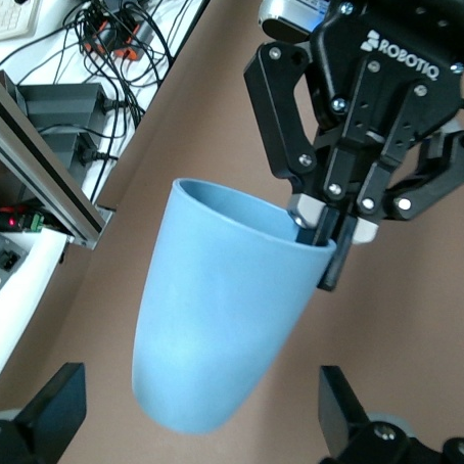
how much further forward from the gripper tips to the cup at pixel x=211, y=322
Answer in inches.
About 1.0 in

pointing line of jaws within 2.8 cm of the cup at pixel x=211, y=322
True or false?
True

